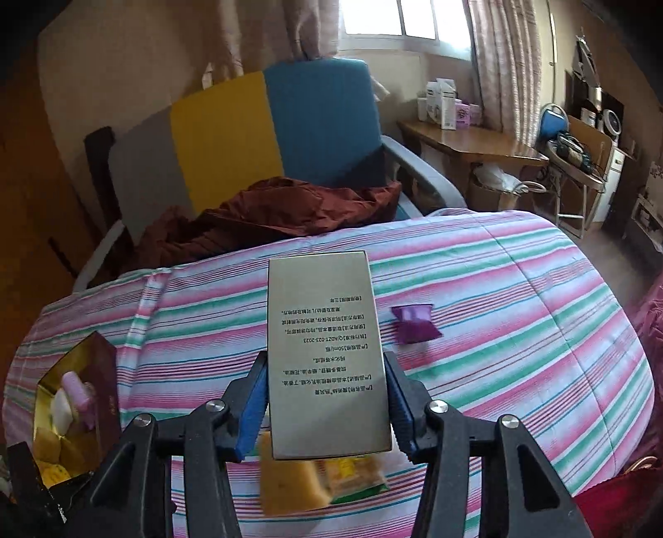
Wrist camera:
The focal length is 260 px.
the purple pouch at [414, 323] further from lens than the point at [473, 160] nope
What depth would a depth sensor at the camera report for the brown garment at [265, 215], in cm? 52.9 centimeters
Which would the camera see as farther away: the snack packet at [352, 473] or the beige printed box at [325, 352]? the snack packet
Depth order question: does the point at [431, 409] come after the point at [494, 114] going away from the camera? nope
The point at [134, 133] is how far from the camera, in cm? 66.5 centimeters
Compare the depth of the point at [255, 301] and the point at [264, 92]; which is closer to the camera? the point at [255, 301]
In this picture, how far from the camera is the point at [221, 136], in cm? 73.7 centimeters
